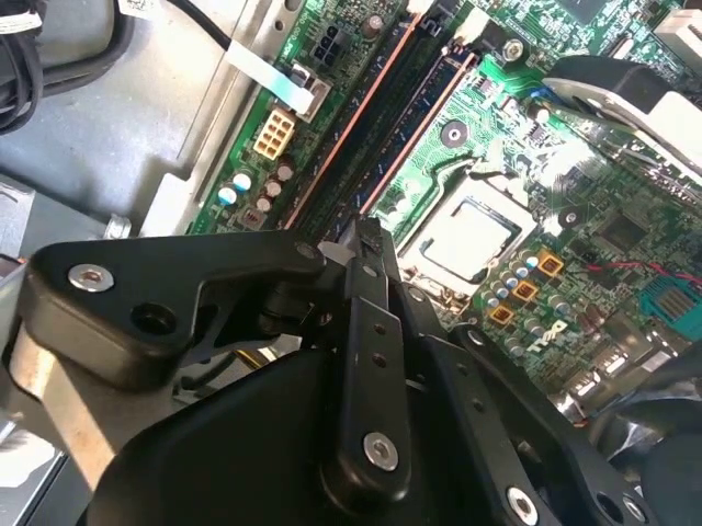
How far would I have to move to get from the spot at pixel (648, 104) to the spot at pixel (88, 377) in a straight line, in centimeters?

The distance is about 15.0 cm.

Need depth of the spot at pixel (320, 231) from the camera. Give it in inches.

8.1 in from the camera.

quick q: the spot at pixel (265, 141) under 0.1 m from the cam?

no

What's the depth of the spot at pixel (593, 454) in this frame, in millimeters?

Somewhere near 88 mm.

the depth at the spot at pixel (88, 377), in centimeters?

It's roughly 6.6 cm from the lens.

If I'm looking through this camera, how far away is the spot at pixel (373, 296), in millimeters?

I'd say 110 mm.

